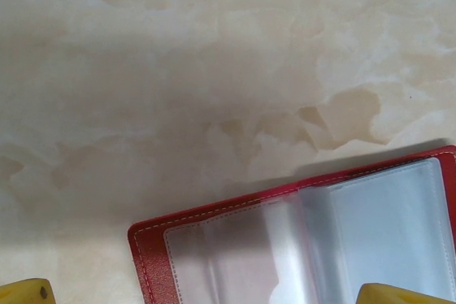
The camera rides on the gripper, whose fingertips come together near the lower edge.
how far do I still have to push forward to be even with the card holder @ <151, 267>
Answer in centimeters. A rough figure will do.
Looks like 4 centimeters.

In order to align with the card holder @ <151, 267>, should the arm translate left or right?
Hmm, left.

